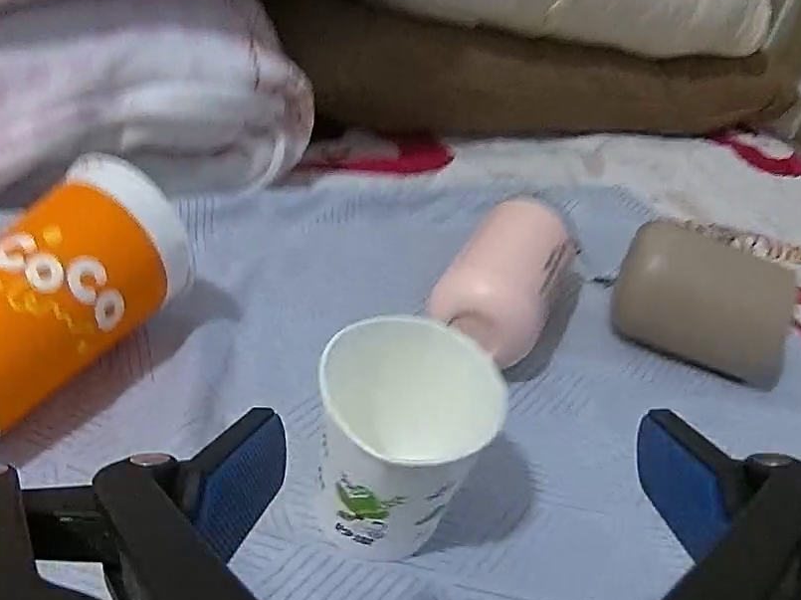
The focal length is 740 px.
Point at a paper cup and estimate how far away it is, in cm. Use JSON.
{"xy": [414, 399], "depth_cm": 28.0}
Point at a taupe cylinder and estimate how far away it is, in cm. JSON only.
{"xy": [712, 304], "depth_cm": 41.4}
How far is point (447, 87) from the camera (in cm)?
63.1
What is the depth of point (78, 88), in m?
0.373
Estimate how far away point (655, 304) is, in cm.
42.5
